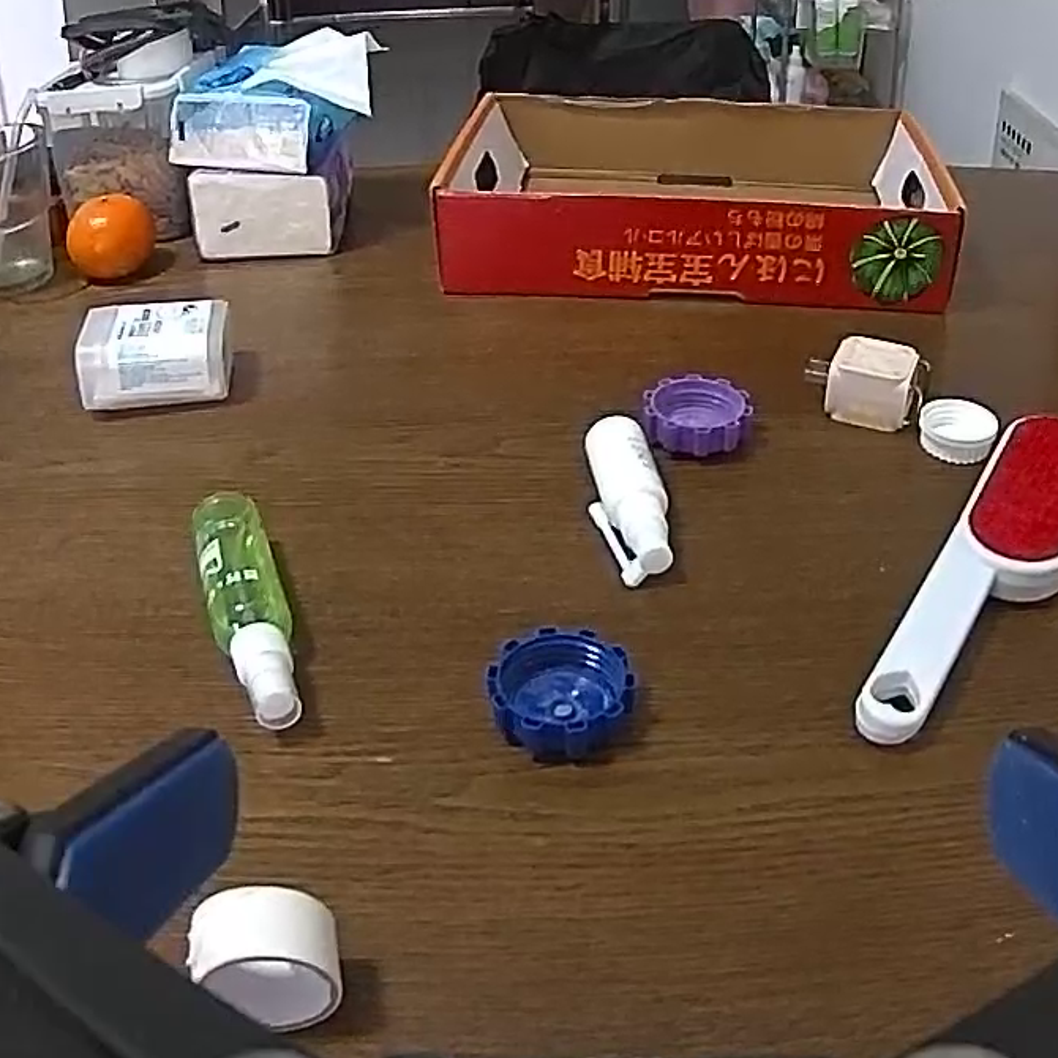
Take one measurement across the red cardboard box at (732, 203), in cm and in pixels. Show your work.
Actual size ≈ 33.1 cm
Edge pixels: (431, 190), (963, 213)
Apparent size = sqrt((963 - 431)^2 + (213 - 190)^2) = 532 px
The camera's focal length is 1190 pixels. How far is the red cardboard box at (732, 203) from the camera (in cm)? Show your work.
Depth = focal length * actual size / apparent size = 1190 * 33.1 / 532 = 74.0 cm
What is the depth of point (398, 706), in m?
0.447
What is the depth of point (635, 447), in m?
0.554
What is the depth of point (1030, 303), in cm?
76.4
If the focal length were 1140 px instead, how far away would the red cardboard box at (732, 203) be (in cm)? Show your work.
Depth = focal length * actual size / apparent size = 1140 * 33.1 / 532 = 70.9 cm
